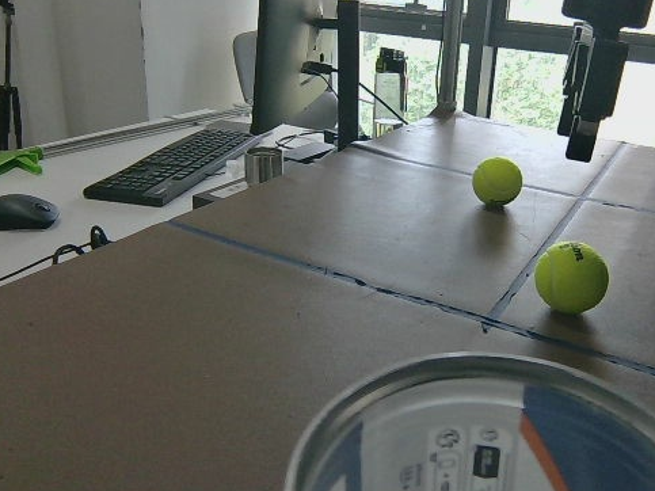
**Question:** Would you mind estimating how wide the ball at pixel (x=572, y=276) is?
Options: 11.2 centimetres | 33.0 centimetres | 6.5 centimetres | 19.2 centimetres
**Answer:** 6.5 centimetres

